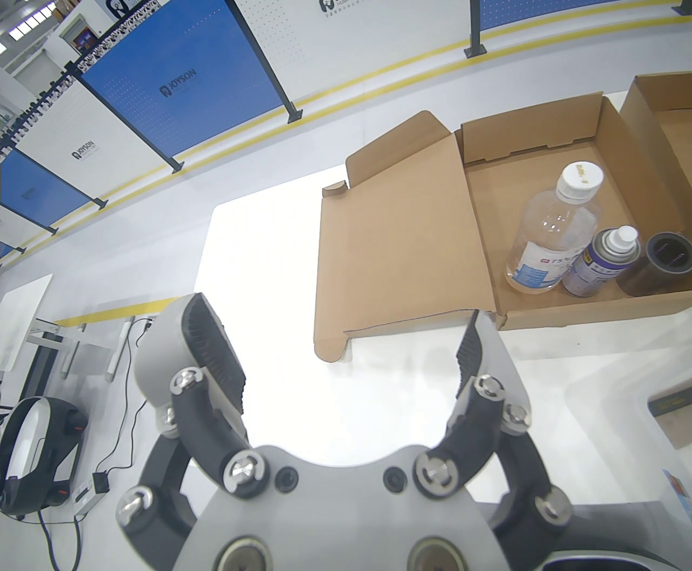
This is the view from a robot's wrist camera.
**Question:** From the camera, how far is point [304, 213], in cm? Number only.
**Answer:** 55.3

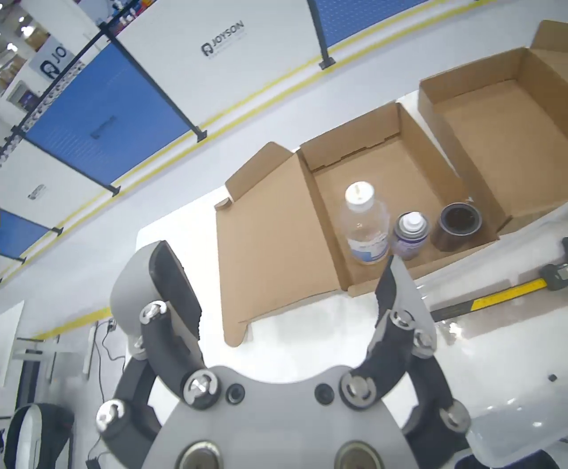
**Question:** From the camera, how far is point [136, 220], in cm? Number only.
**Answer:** 224.6

